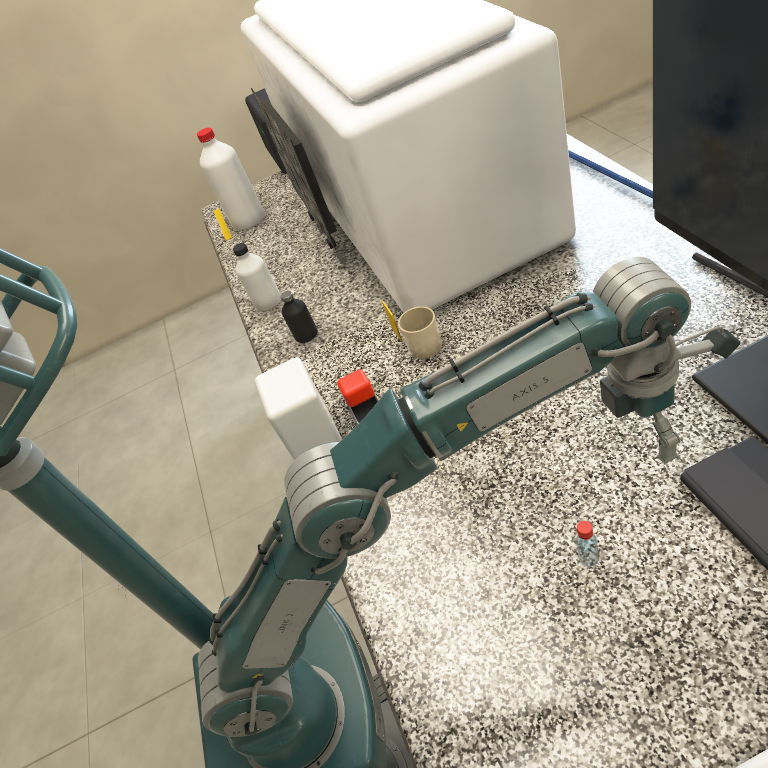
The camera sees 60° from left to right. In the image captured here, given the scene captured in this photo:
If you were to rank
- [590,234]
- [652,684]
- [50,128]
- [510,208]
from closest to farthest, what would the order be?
[652,684], [510,208], [590,234], [50,128]

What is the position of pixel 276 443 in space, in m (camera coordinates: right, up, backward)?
(-0.422, -0.233, -2.601)

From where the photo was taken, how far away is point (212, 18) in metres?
2.707

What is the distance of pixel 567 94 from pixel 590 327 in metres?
3.357

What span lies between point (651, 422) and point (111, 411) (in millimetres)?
2549

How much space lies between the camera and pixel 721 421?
1119 millimetres

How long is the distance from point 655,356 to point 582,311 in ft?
0.304

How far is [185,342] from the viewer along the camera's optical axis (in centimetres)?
324.3

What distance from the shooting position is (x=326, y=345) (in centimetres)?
155.3

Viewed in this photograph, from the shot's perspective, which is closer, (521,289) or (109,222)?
(521,289)

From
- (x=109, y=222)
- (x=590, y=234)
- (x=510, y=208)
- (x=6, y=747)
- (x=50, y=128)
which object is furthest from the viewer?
(x=109, y=222)

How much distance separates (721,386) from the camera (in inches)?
45.21

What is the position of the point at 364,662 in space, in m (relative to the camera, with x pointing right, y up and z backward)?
(-0.032, -0.451, -1.074)

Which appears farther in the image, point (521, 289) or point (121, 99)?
point (121, 99)

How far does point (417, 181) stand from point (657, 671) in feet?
3.062

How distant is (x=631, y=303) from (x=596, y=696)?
580mm

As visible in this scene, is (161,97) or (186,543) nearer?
(186,543)

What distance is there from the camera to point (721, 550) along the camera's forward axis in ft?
3.199

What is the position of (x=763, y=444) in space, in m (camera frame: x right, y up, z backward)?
(0.603, -0.096, -1.052)

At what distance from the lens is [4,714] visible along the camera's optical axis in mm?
2130

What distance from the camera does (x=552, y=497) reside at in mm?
1114

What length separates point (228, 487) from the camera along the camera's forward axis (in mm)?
2516

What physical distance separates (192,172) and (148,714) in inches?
88.19
